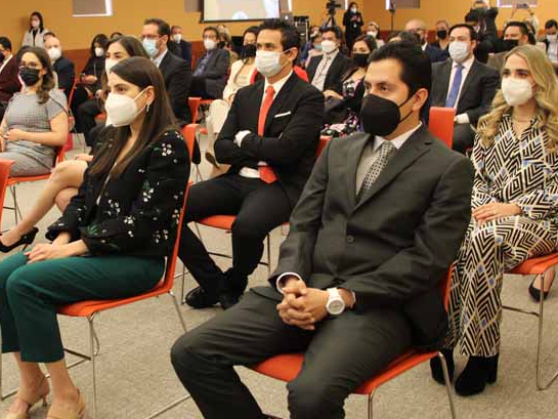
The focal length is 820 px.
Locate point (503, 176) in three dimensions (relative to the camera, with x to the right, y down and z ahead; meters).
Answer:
(0.91, -0.13, 3.39)

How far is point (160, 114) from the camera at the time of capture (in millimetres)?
2927

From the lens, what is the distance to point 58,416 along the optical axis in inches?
109

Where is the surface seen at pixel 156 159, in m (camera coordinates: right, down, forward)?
(-0.43, -0.18, 2.82)

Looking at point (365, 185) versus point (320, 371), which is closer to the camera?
point (320, 371)

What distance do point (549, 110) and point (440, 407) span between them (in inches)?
48.4

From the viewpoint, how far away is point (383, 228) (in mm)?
2325

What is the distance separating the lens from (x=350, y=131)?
5273mm

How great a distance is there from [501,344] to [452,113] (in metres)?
1.01

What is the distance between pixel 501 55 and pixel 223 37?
552 cm

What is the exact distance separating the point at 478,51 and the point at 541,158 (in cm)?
338

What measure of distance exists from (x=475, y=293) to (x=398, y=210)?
0.85m

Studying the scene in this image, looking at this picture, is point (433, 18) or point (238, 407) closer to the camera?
point (238, 407)

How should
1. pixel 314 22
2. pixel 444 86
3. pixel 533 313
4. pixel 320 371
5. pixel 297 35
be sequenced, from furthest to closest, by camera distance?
pixel 314 22 > pixel 444 86 > pixel 297 35 > pixel 533 313 > pixel 320 371

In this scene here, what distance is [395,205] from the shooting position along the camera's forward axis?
2320mm

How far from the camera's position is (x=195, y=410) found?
2.98m

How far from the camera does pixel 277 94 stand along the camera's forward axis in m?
3.96

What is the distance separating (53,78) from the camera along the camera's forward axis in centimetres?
496

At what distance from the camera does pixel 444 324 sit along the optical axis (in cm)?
234

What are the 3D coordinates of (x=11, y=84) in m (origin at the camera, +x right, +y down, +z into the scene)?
(-2.65, -1.24, 7.95)

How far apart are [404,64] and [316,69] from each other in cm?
464

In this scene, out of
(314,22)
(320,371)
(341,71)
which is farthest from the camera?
(314,22)

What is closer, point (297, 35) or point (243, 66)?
point (297, 35)
